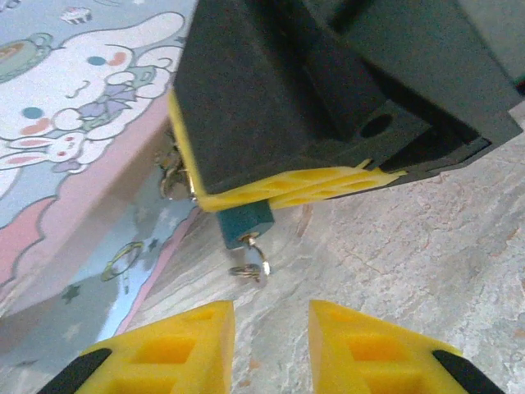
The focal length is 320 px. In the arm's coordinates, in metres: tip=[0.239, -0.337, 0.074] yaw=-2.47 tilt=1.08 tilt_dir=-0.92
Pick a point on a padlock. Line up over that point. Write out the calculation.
Padlock: pixel (247, 220)
Going straight down, the gripper lands at: (267, 356)
Gap right in the image: about -0.007 m
Gap up in the image: about 0.028 m
Image right, in the arm's axes = (cos(yaw), sin(yaw)) = (cos(-2.47), sin(-2.47)) = (-0.783, -0.622)
Image up, in the arm's axes = (-sin(yaw), cos(yaw)) = (0.622, -0.783)
Move = gap right * image right + gap up * image up = -0.007 * (-0.783, -0.622) + 0.028 * (0.622, -0.783) = (0.023, -0.018) m
New position = tip + move = (0.239, -0.337) + (0.023, -0.018) = (0.262, -0.355) m
Length of the move = sqrt(0.023^2 + (-0.018)^2) = 0.029 m
Lined up before moving (within 0.02 m)? 0.029 >= 0.02, so no
